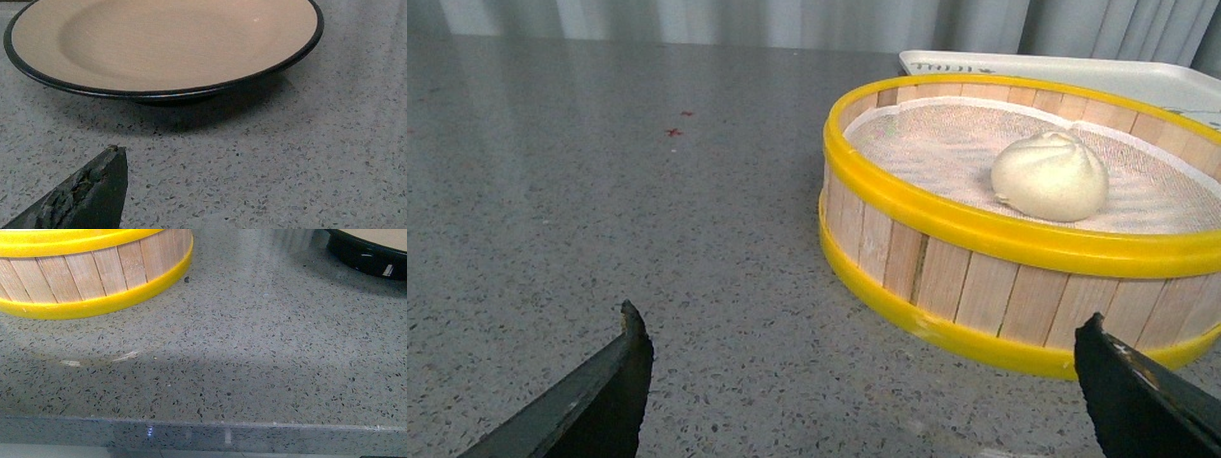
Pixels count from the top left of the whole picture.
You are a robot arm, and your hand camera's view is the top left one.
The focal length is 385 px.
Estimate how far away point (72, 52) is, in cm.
26.3
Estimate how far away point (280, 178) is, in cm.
20.7
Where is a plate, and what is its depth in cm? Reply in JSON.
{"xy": [166, 24], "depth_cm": 33.1}
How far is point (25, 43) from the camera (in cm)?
24.1
